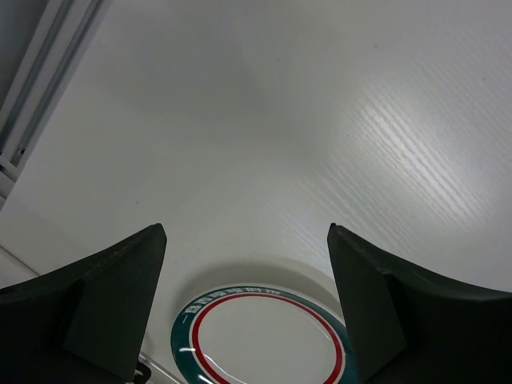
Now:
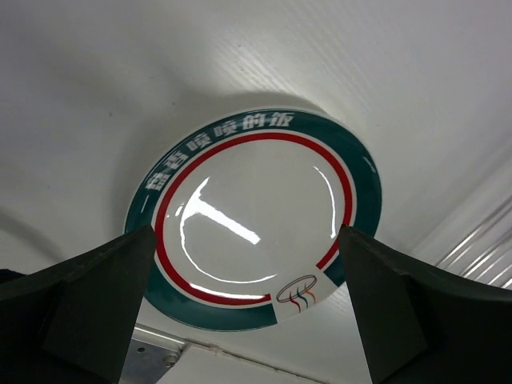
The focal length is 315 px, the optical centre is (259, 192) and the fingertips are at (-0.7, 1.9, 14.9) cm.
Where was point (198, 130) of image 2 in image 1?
[236, 286]
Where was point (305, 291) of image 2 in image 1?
out of view
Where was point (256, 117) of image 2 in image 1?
[275, 291]
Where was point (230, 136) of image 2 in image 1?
[255, 292]
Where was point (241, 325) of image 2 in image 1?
out of view
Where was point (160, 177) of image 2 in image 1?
[197, 305]
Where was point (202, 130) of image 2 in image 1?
[239, 287]
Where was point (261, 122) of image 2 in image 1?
[277, 293]
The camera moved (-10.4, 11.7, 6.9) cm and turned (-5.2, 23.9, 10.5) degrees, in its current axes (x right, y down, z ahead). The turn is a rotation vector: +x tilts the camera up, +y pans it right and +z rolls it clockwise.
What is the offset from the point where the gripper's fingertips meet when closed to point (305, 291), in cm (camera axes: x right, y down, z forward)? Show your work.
In image 1: out of view, so can't triangulate
Depth ≈ 28.8 cm
Right of the camera = (x − centre x) × depth ÷ focal length = (305 − 259) × 28.8 ÷ 315 = 4.2 cm
Down from the camera = (y − centre y) × depth ÷ focal length = (291 − 192) × 28.8 ÷ 315 = 9.1 cm
Offset = (right, down, depth) − fingertips = (4.2, 9.1, 28.8) − (-0.7, 1.9, 14.9) = (4.9, 7.2, 13.9) cm
Is that point where the fingertips would close? no
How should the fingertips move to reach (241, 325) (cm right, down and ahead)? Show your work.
In image 1: out of view, so can't triangulate
Depth ≈ 27.4 cm
Right of the camera = (x − centre x) × depth ÷ focal length = (241 − 259) × 27.4 ÷ 315 = -1.6 cm
Down from the camera = (y − centre y) × depth ÷ focal length = (325 − 192) × 27.4 ÷ 315 = 11.6 cm
Offset = (right, down, depth) − fingertips = (-1.6, 11.6, 27.4) − (-0.7, 1.9, 14.9) = (-0.9, 9.7, 12.5) cm
Is that point where the fingertips would close? no
